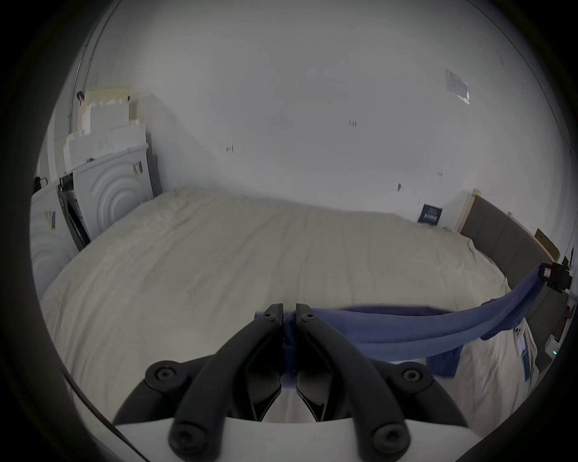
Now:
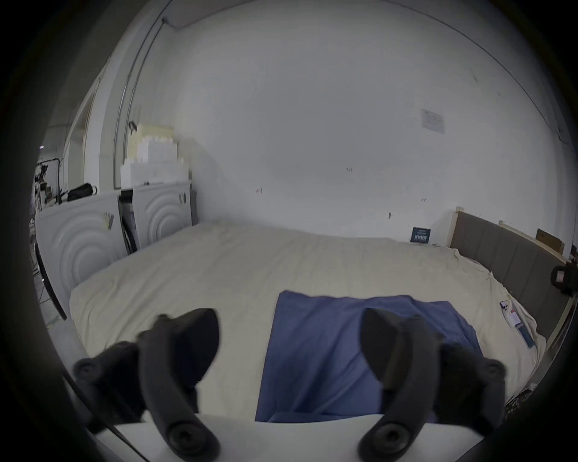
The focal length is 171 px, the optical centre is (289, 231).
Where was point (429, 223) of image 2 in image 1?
[441, 201]
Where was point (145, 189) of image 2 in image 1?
[89, 167]
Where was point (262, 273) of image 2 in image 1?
[219, 285]
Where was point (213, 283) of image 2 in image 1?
[150, 307]
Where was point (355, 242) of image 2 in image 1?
[355, 219]
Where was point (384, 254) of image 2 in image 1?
[394, 240]
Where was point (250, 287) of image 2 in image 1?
[198, 316]
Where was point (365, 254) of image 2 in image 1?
[371, 241]
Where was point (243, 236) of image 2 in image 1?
[206, 212]
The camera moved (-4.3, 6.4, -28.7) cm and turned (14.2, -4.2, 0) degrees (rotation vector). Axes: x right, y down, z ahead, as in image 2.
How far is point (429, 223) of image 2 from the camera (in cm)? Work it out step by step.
In image 1: (441, 201)
Lens distortion: too large to triangulate
Estimated depth ≈ 104.5 cm
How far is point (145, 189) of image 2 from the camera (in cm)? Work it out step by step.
In image 1: (89, 167)
Lens distortion: too large to triangulate
Estimated depth ≈ 80.7 cm
